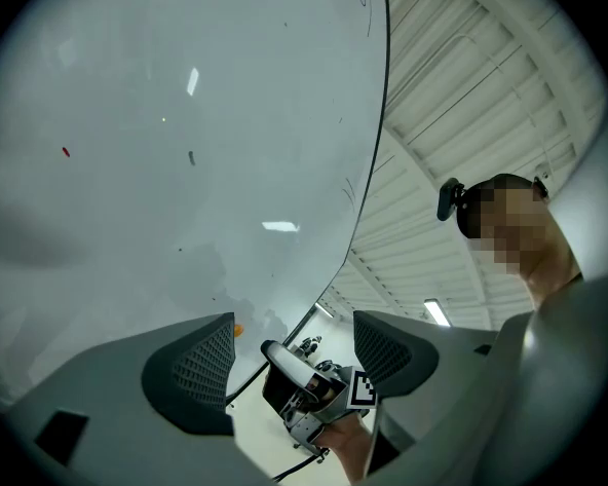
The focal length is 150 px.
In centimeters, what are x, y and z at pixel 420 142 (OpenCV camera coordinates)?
(105.0, -88.4, 104.5)

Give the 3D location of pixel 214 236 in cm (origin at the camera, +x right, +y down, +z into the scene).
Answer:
(-7.7, -0.5, 12.2)

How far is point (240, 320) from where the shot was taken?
229mm

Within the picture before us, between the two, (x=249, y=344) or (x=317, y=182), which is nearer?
(x=317, y=182)

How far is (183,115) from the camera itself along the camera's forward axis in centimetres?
5.8

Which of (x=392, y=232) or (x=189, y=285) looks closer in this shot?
(x=189, y=285)

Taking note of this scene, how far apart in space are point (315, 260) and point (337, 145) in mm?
276

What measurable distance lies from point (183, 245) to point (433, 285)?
9.444 ft

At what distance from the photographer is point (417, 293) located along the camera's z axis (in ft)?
7.626

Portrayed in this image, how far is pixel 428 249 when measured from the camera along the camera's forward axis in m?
1.698

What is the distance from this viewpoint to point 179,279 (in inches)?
4.25

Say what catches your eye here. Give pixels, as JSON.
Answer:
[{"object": "lit strip light", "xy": [439, 311]}, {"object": "ribbed white ceiling", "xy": [464, 100]}]

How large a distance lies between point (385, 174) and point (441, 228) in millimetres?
885

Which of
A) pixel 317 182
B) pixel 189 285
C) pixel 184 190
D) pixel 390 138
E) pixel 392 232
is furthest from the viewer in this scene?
pixel 392 232

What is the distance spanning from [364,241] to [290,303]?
2.247 meters

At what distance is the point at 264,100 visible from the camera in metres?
0.092

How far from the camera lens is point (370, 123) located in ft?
0.914

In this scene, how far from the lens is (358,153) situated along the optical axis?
0.302 meters
